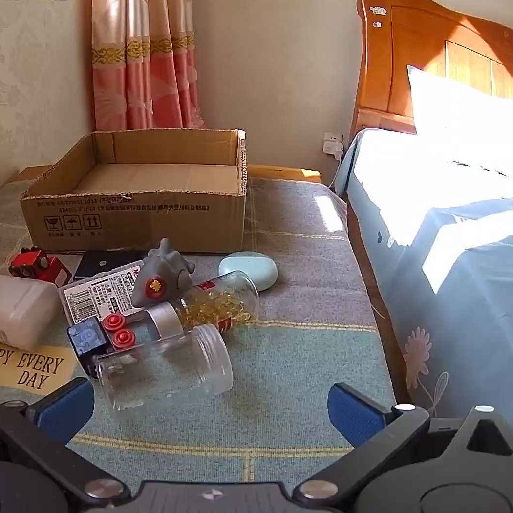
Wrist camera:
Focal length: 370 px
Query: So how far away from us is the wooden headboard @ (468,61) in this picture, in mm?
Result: 985 mm
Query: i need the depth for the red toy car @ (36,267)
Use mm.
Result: 316 mm
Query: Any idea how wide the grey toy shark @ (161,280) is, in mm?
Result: 59 mm
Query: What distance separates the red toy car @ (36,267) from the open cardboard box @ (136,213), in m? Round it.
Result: 0.12 m
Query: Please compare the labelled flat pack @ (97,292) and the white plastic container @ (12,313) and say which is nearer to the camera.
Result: the white plastic container
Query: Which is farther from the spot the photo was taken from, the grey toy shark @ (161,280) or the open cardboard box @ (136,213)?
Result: the open cardboard box
